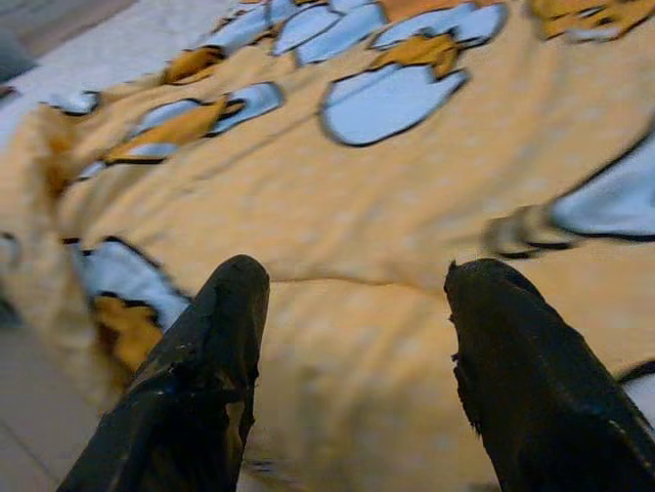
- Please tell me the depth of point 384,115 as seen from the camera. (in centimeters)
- approx. 35.1 cm
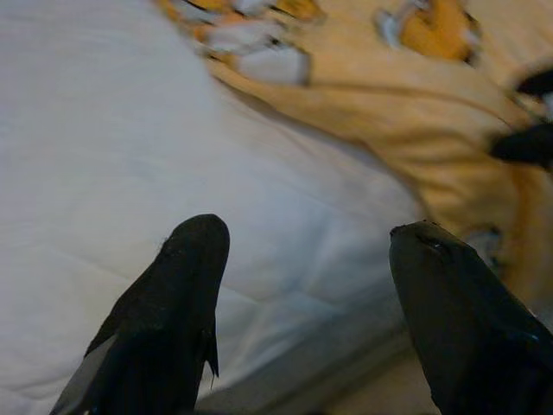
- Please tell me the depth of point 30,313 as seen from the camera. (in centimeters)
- approx. 26.8 cm
